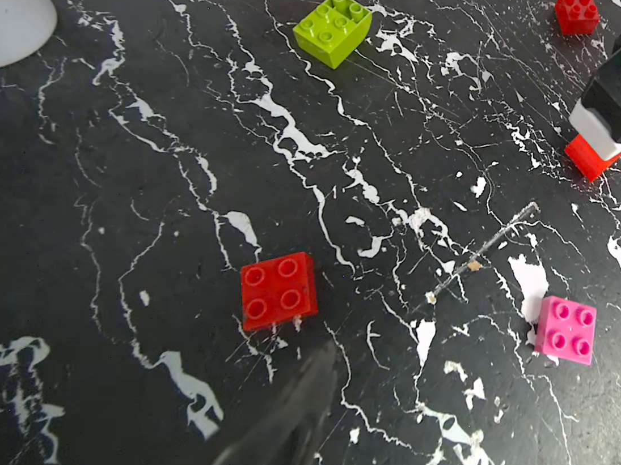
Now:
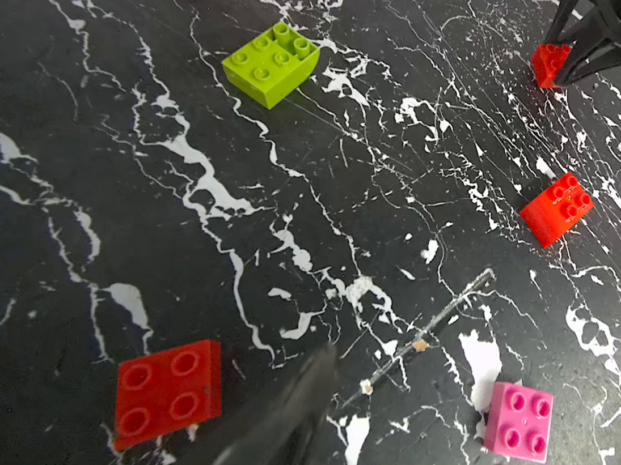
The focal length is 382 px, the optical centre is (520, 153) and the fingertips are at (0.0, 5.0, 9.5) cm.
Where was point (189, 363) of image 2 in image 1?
[291, 268]
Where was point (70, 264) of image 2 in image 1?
[197, 197]
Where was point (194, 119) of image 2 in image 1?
[275, 80]
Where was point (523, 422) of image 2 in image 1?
[569, 329]
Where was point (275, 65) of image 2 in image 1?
[336, 28]
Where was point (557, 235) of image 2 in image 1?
[597, 172]
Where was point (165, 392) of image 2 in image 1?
[276, 289]
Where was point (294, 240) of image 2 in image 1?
[363, 178]
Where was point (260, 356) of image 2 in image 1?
[343, 270]
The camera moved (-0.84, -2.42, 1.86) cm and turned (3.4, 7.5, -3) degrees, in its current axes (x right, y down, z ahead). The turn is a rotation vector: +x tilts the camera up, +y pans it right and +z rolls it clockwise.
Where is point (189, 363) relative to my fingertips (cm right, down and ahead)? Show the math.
In image 1: (291, 268)
Lens distortion: small
With the camera's turn undone = (291, 268) rotated by (-3.4, -7.5, 3) degrees = (204, 291)
Shift in y = 291 - 363 = -72 px
Pixels from centre = 291 - 153 = 138 px
Depth = (focal length * move down - pixels from centre * move ahead) / shift = (382 * (-2.42) - 138 * 1.86) / (-72) = (-924.44 - 256.68) / (-72) = -1181.12 / (-72) = 16.4 cm
Right of the camera ≈ -14.3 cm
Down from the camera ≈ 8.5 cm
From the fingertips = (right, down, depth) - fingertips = (-14.3, 8.5, 16.4) - (0.0, 5.0, 9.5) = (-14.3, 3.5, 6.9) cm
Between the fingers? no
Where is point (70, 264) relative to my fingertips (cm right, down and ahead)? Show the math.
In image 1: (197, 197)
Lens distortion: small
With the camera's turn undone = (197, 197) rotated by (-3.4, -7.5, 3) degrees = (94, 207)
Shift in y = 207 - 264 = -57 px
Pixels from centre = 207 - 153 = 54 px
Depth = (focal length * move down - pixels from centre * move ahead) / shift = (382 * (-2.42) - 54 * 1.86) / (-57) = (-924.44 - 100.44) / (-57) = -1024.88 / (-57) = 18.0 cm
Right of the camera ≈ -21.3 cm
Down from the camera ≈ 5.0 cm
From the fingertips = (right, down, depth) - fingertips = (-21.3, 5.0, 18.0) - (0.0, 5.0, 9.5) = (-21.3, 0.0, 8.5) cm
Between the fingers? no
